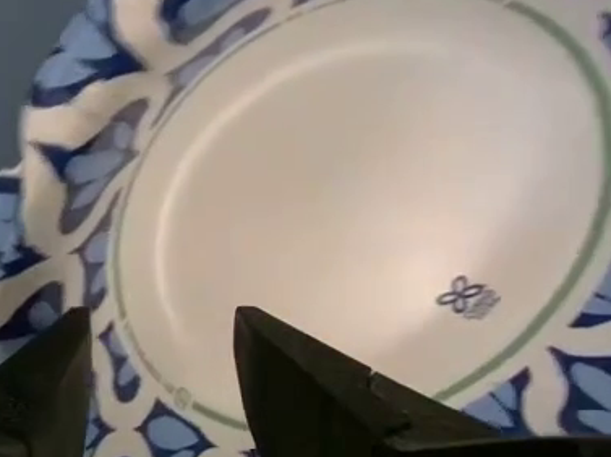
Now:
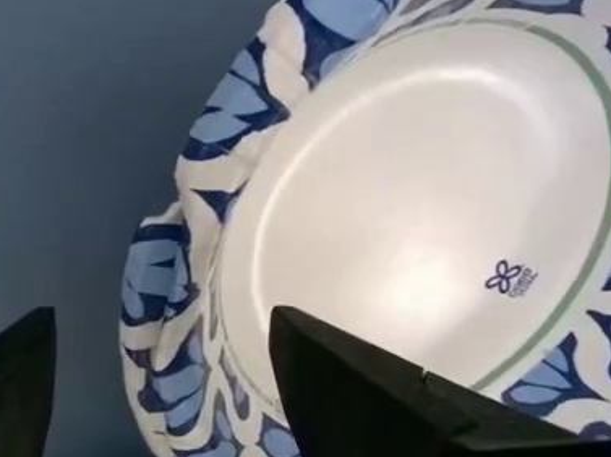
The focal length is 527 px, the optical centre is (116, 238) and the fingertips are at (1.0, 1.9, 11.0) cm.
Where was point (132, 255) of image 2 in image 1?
out of view
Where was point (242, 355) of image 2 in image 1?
[144, 336]
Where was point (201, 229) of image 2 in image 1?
[38, 185]
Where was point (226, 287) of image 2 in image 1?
[124, 267]
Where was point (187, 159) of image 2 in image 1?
[27, 107]
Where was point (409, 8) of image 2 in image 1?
out of view
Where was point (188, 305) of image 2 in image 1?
[25, 268]
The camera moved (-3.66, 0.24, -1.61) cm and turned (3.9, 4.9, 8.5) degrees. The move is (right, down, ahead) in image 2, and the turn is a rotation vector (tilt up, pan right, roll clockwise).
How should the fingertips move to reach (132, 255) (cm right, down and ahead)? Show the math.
Match in image 1: out of view, so can't triangulate
Depth ≈ 10.9 cm
Right of the camera = (x - centre x) * depth / focal length = (132 - 116) * 10.9 / 527 = 0.3 cm
Down from the camera = (y - centre y) * depth / focal length = (255 - 238) * 10.9 / 527 = 0.4 cm
From the fingertips = (right, down, depth) - fingertips = (0.3, 0.4, 10.9) - (1.0, 1.9, 11.0) = (-0.7, -1.5, -0.1) cm
If I closed now, would that point be between the fingertips? maybe
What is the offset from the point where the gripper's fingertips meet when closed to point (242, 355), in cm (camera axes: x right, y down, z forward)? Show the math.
Match in image 1: (144, 336)
Lens distortion: small
Corrected for the turn = (144, 336) rotated by (-3.9, -4.9, -8.5) degrees = (116, 371)
Parallax in x = 116 - 242 = -126 px
Pixels from centre = 116 - 116 = 0 px
Depth = (focal length * move right - pixels from centre * move ahead) / parallax = (527 * (-3.66) - 0 * (-1.61)) / (-126) = (-1928.82 - 0) / (-126) = -1928.82 / (-126) = 15.3 cm
Right of the camera = (x - centre x) * depth / focal length = (242 - 116) * 15.3 / 527 = 3.7 cm
Down from the camera = (y - centre y) * depth / focal length = (355 - 238) * 15.3 / 527 = 3.4 cm
From the fingertips = (right, down, depth) - fingertips = (3.7, 3.4, 15.3) - (1.0, 1.9, 11.0) = (2.7, 1.5, 4.3) cm
If I closed now, would that point be between the fingertips? no
